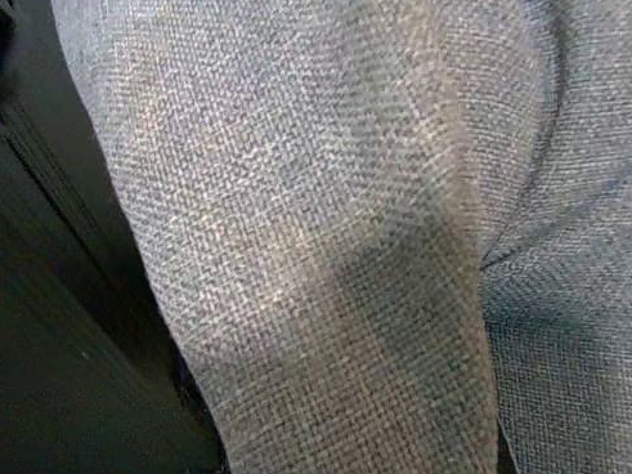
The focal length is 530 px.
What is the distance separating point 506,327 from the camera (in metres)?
0.092

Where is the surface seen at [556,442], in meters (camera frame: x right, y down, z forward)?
(0.041, 0.035, 0.088)

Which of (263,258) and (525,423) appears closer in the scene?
(263,258)

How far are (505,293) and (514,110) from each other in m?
0.032

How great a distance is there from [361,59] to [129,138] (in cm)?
3.1

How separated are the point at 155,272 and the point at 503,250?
5.3 centimetres

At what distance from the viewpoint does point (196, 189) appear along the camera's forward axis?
6.4 centimetres

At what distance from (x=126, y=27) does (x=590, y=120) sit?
0.066 m

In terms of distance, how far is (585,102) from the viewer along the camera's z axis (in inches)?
2.88

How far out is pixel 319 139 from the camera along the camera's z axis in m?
0.063

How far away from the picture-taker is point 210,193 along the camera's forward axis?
64mm

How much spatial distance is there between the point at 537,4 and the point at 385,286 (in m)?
0.045

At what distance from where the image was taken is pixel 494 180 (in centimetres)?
7.0

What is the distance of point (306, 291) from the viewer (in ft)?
0.197

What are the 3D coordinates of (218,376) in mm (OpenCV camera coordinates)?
(-11, 16, 61)

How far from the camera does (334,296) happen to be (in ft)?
0.198

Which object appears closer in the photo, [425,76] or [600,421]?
[425,76]

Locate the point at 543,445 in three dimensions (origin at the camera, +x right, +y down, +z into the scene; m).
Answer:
(0.039, 0.036, 0.088)

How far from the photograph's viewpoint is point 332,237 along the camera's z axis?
61 mm

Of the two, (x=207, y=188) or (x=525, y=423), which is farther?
(x=525, y=423)

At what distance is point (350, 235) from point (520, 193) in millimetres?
29
